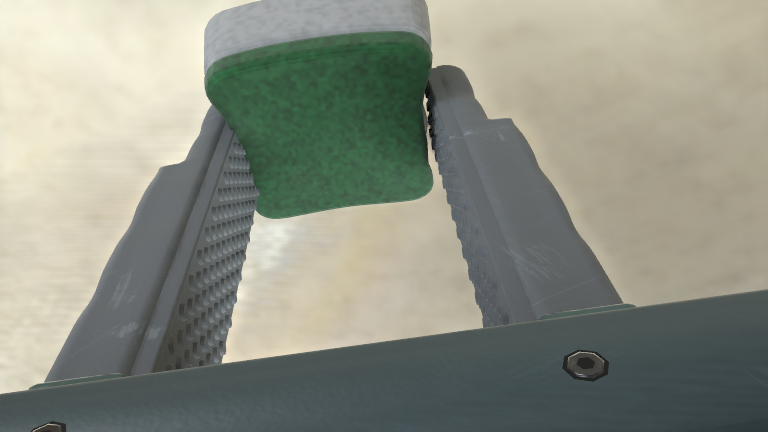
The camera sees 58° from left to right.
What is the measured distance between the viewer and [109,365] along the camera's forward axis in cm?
9.9

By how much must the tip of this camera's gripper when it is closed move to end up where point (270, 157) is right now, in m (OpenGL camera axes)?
(-0.018, -0.013, 0.021)

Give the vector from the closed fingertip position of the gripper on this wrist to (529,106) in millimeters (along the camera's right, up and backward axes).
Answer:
(73, 16, -80)

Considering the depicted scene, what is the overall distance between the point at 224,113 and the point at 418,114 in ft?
0.161

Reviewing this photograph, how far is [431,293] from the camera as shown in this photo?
0.387 m

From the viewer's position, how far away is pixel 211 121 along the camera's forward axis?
18.3cm

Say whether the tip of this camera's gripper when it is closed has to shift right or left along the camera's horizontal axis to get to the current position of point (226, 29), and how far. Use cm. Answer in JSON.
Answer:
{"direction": "left", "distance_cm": 2.8}

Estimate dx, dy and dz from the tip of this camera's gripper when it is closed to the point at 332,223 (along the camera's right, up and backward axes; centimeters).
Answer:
(-1.4, -3.3, -14.5)

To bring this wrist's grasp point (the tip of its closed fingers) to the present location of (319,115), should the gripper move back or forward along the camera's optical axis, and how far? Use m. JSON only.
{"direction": "back", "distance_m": 0.029}

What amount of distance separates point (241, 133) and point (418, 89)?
4.7 centimetres

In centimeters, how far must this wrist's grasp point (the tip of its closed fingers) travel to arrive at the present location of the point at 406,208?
13.6

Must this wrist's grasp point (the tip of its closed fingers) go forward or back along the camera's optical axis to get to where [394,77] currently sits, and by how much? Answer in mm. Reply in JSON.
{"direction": "back", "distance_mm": 37}

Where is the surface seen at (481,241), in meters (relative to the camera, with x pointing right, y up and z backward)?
(0.017, -0.005, -0.121)

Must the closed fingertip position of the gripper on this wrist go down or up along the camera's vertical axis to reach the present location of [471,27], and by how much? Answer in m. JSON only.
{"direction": "up", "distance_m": 0.043}

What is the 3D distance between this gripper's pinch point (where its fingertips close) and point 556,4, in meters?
0.100

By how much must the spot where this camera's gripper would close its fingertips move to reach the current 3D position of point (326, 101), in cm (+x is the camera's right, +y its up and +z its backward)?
(-0.2, 0.0, 3.3)

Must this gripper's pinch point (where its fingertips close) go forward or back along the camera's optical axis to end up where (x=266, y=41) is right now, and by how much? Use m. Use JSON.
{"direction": "back", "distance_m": 0.037}

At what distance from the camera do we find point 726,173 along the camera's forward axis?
0.993ft

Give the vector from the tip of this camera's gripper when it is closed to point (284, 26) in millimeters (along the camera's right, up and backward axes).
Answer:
(-12, 18, 35)

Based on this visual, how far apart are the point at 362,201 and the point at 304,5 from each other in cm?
5.8
